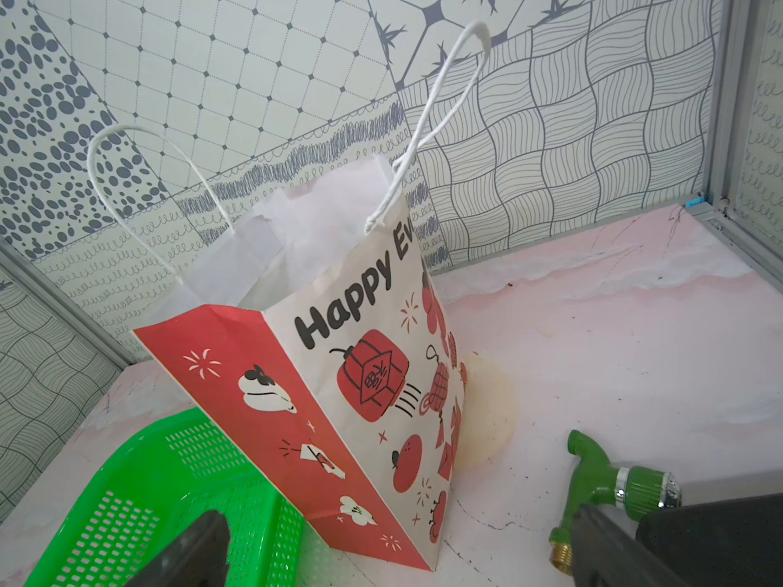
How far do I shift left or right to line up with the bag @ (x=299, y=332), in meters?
Just about 0.047 meters left.
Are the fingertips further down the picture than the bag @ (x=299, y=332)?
Yes.
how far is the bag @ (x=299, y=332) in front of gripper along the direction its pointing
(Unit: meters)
Roughly 0.092 meters.
